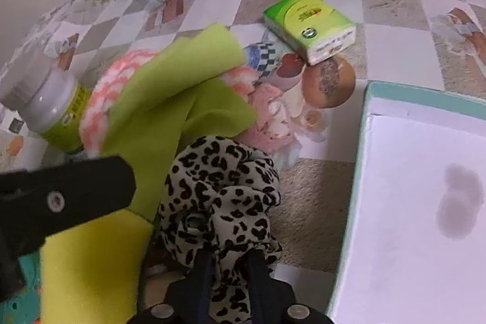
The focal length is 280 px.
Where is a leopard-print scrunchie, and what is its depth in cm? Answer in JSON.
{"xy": [221, 185], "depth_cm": 13.2}
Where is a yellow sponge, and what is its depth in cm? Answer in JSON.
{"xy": [91, 264], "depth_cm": 11.6}
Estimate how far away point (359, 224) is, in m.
0.143
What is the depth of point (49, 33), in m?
0.434
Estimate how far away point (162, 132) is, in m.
0.162
